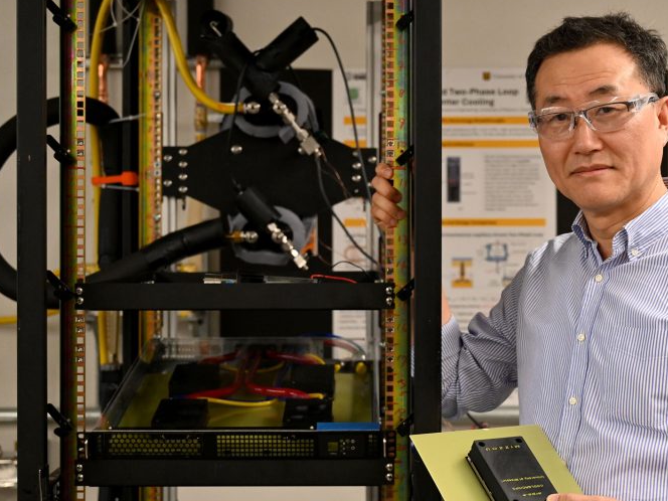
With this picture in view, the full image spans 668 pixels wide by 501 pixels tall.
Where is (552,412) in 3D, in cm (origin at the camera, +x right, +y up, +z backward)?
(36, -27, -121)

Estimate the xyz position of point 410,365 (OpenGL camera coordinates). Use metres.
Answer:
(0.12, -0.18, -1.16)

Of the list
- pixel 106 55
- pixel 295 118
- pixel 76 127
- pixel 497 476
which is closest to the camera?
pixel 497 476

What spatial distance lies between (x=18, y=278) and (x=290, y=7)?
1.69 meters

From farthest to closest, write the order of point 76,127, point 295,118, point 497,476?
point 295,118 > point 76,127 > point 497,476

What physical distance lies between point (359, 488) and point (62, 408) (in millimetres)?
1691

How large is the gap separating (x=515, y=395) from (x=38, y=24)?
2.05m

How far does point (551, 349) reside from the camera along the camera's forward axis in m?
1.23

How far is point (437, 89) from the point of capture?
106 cm

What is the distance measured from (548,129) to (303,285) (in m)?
0.46

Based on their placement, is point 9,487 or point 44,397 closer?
point 44,397

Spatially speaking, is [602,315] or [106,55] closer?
[602,315]

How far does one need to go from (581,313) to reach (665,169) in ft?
5.06

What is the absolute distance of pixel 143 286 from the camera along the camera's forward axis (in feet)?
3.76

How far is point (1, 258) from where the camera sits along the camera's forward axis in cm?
179

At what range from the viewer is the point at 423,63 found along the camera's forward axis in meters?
1.05

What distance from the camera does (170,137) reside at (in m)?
1.66

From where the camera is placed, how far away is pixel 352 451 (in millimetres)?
1151

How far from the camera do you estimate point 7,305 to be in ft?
8.47

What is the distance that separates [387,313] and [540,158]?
1.53 meters

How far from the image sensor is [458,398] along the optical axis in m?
1.42

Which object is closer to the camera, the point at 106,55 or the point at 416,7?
the point at 416,7

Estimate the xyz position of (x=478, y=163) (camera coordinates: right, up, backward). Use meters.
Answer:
(0.50, 0.30, -2.53)
